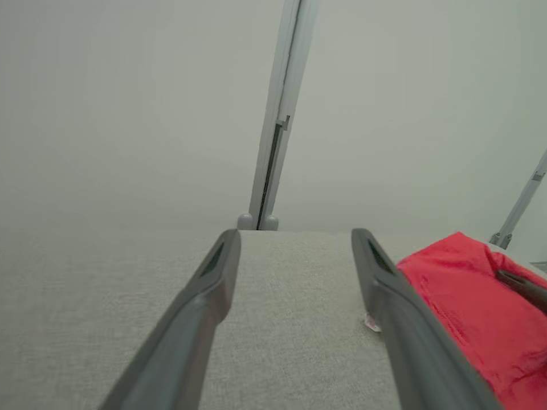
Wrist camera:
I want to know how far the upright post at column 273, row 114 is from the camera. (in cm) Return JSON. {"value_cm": 65.1}
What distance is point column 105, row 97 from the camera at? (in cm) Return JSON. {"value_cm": 55.9}
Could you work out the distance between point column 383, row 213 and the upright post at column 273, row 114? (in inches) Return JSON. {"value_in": 18.0}
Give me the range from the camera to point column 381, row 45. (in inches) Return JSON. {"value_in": 24.9}
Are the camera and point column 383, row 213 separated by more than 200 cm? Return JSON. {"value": false}
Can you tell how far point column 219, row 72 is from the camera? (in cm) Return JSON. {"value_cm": 58.7}
